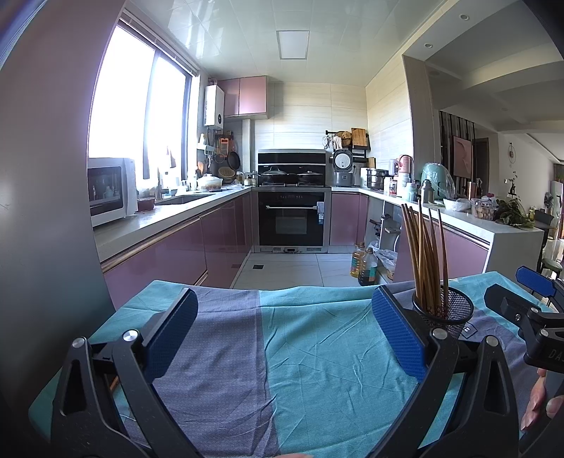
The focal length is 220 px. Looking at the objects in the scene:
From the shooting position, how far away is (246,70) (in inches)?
85.42

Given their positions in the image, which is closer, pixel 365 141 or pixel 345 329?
pixel 345 329

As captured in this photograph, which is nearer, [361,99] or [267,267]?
[267,267]

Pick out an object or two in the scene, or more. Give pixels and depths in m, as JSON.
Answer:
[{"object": "oven", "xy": [292, 218], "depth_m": 2.527}]

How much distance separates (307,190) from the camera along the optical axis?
243.2 centimetres

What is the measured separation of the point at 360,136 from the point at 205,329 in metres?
3.062

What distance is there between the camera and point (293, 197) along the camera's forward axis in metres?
2.465

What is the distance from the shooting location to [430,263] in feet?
0.778

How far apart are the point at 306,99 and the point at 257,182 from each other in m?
1.393

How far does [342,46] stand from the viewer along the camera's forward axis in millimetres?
1534

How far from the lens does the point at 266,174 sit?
2.593 m

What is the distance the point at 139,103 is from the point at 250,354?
1.866 metres

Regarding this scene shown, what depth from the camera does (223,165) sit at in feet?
8.980

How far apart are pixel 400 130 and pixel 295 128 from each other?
1.458 meters

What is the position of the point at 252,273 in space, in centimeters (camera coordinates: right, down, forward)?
(-30.9, 45.4, 210.7)

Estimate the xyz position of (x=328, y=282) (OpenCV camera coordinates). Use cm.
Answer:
(41.2, 50.2, 193.9)

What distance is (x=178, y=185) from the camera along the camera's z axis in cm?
179.9

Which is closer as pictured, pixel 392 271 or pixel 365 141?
pixel 392 271
